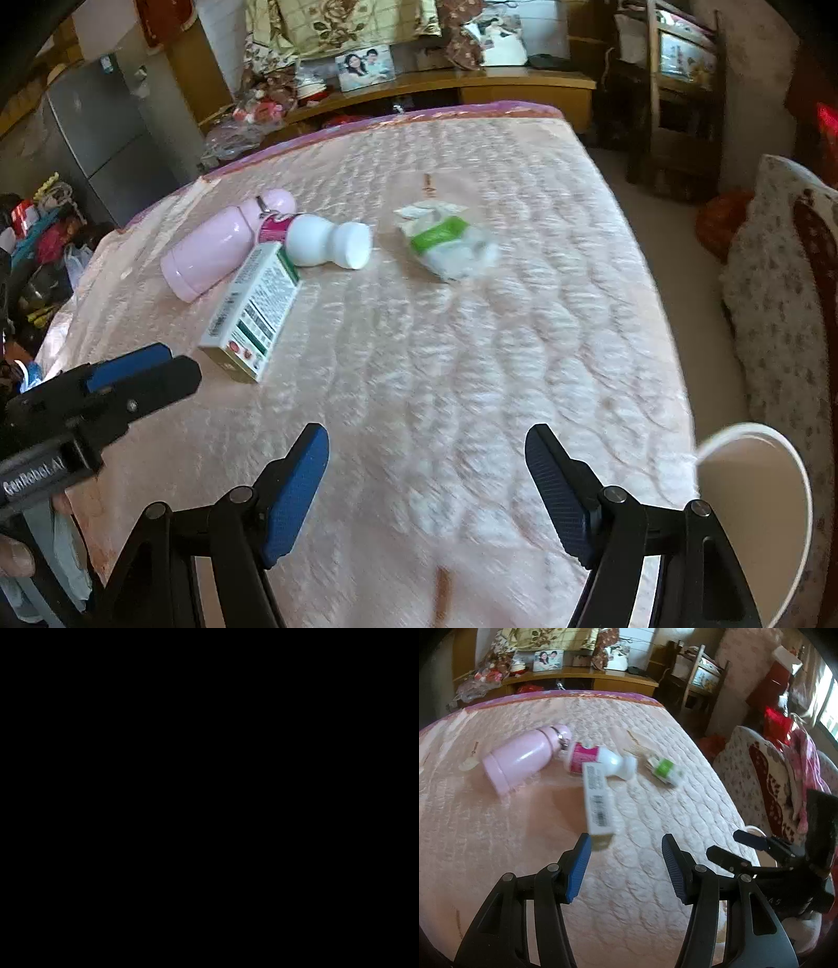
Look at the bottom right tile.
[request] Which one is deeper in the image, the pink label @ 584,754 or the white cardboard box @ 600,800?
[reply] The pink label.
[request] Work out how far the spot at 691,709 is from the camera's viewpoint. Use inches.
[reply] About 45 inches.
[request] The spot at 695,805 is how far from the camera? Use inches.
[reply] About 11 inches.
[request] Going by depth from the camera, is the patterned cushion @ 759,774 the nearer one relative to the crumpled white-and-green wrapper @ 663,769?
[reply] No.
[request] Please report the distance between the lens and the wooden shelf @ 581,674. Use inches.
[reply] About 36 inches.
[request] How far off is the pink quilted bed @ 654,811 from the spot at 691,709? Use inches.
[reply] About 51 inches.
[request] Give the depth of the spot at 692,730 relative to the camera. Use inches.
[reply] About 51 inches.
[request] What depth would a depth sensor at the camera report for the pink flask @ 523,758? Use inches.
[reply] About 8 inches.
